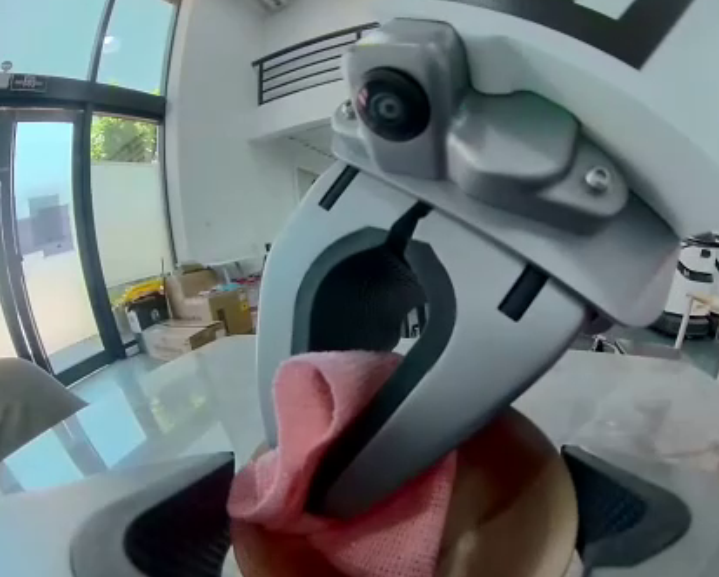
The estimated depth of point (167, 283) from the camera is 2.45 meters.
Of point (263, 201) and point (206, 187), the one sitting further away is point (263, 201).
Measured from the camera, point (249, 103) sits behind point (176, 220) by 0.70 meters.
